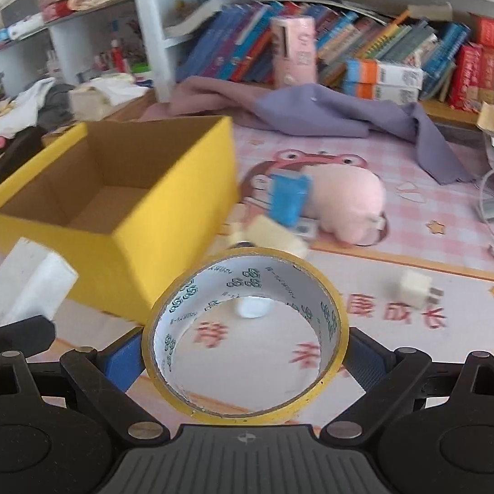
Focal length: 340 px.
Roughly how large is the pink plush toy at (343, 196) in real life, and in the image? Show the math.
True span: about 8.2 cm
Edge pixels: (343, 164), (343, 241)
Span in the image = 241 - 164 = 77 px
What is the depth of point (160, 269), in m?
0.291
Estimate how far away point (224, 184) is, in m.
0.390
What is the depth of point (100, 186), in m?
0.497
